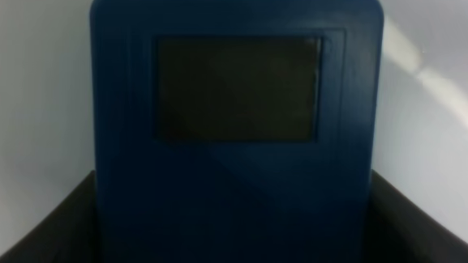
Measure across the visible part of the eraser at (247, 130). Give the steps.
Actual size: about 5.7 cm
Edges: (95, 130), (373, 130)
Size in the image = 373 - 95 = 278 px
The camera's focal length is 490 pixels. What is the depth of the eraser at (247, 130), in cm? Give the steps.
Distance = focal length * actual size / size in the image = 490 * 5.7 / 278 = 10.0 cm
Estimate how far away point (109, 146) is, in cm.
10.1
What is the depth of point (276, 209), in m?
0.10
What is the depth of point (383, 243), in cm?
10.9
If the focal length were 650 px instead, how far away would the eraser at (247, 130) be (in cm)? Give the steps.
Distance = focal length * actual size / size in the image = 650 * 5.7 / 278 = 13.3 cm
